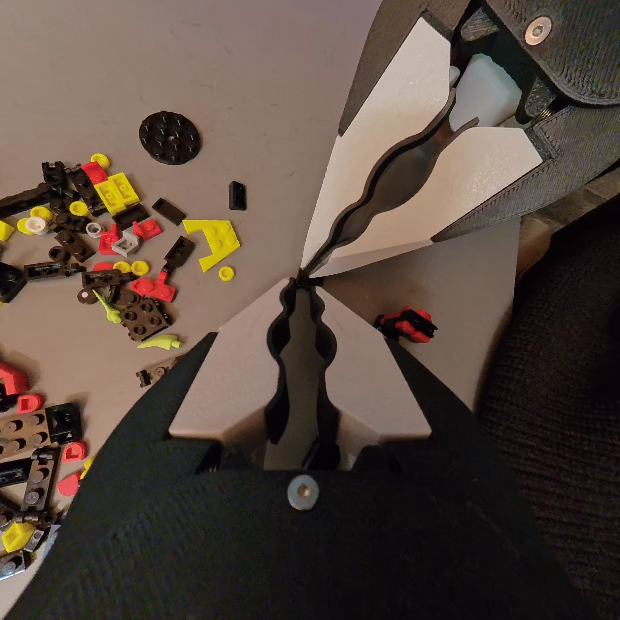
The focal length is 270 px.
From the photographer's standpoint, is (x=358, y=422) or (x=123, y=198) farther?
(x=123, y=198)

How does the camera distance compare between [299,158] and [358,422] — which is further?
[299,158]

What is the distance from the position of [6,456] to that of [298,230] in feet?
0.58

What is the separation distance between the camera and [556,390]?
0.15 metres

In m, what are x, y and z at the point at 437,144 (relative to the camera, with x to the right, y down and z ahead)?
(0.091, -0.118, 0.191)

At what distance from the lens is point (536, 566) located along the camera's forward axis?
0.04 m

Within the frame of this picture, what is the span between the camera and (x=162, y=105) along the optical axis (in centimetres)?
15.9

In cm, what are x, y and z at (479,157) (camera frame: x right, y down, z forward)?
(6.0, -5.4, 9.5)

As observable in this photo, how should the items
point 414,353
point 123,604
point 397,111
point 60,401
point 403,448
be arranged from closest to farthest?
1. point 123,604
2. point 403,448
3. point 397,111
4. point 60,401
5. point 414,353

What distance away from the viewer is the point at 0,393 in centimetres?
11.3

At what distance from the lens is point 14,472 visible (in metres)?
0.11

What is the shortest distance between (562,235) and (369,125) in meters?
0.24

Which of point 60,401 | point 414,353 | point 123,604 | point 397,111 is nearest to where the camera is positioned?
point 123,604

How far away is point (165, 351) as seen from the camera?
5.42 inches

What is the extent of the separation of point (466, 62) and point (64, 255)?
0.638 ft

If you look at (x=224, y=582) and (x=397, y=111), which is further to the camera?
(x=397, y=111)

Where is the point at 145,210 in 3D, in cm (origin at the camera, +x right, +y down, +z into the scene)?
(-9.0, -5.4, 14.6)

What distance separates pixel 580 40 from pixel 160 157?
0.580 feet

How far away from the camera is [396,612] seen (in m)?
0.04

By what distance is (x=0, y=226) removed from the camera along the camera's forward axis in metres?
0.12

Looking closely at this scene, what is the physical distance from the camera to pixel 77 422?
121mm

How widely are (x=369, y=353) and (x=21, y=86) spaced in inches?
8.91
